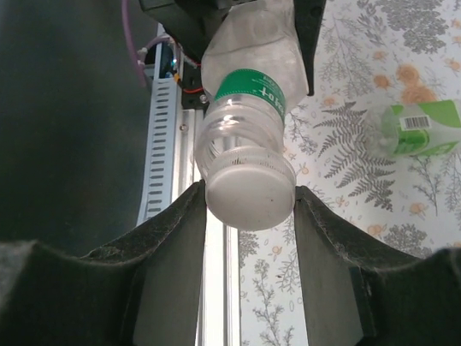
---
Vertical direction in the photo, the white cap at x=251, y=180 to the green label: up.
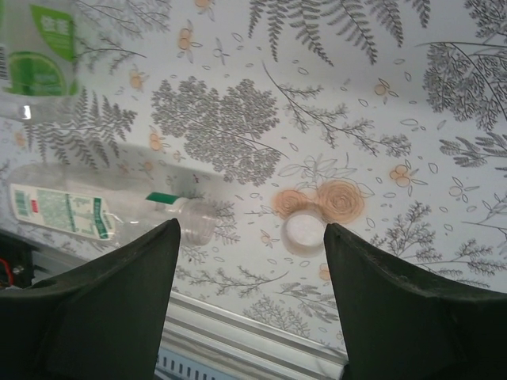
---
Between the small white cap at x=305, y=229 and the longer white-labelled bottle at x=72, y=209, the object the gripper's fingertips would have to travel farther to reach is the longer white-labelled bottle.
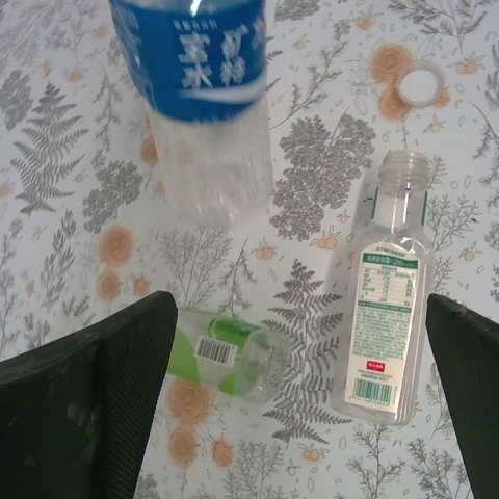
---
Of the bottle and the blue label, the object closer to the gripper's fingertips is the blue label.
